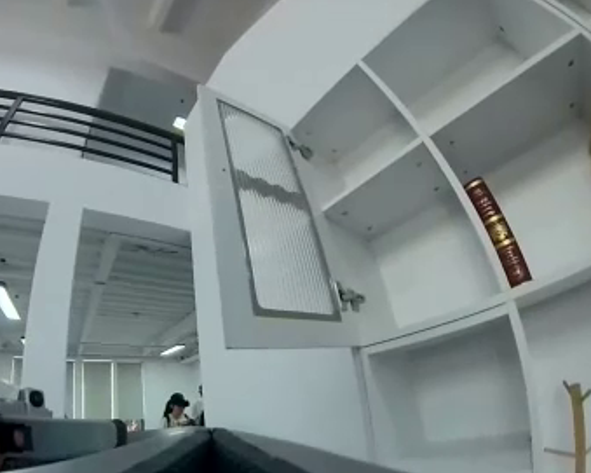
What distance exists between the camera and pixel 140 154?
2178 mm

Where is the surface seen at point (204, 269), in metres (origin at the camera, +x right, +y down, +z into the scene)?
(-0.540, 0.189, 1.522)

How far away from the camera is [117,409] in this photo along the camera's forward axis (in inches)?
160.14

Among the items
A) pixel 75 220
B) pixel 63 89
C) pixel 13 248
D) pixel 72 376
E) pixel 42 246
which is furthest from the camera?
pixel 72 376

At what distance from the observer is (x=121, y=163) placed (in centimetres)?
202.8

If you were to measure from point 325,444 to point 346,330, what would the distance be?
51.5 cm

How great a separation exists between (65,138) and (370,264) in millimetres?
2450

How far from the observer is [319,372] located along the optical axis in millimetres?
802

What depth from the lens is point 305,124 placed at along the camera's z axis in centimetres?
79.4

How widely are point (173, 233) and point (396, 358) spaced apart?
1.65 m

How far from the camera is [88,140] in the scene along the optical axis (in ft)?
6.02

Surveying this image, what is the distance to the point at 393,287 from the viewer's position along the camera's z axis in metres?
0.72

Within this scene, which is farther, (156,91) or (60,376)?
(156,91)

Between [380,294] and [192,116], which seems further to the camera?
[192,116]

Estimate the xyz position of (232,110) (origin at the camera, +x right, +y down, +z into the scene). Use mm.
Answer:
(-139, -316, 643)

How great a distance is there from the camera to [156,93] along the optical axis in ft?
10.28

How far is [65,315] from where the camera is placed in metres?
0.91

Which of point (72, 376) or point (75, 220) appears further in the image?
point (72, 376)

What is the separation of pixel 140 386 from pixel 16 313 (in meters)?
4.00

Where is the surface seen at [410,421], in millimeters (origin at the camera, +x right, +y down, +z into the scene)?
(288, 390, 512)

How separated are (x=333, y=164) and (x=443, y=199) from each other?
369 millimetres

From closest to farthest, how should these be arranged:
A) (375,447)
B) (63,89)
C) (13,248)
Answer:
(375,447)
(13,248)
(63,89)

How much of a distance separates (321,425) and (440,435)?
0.38 m
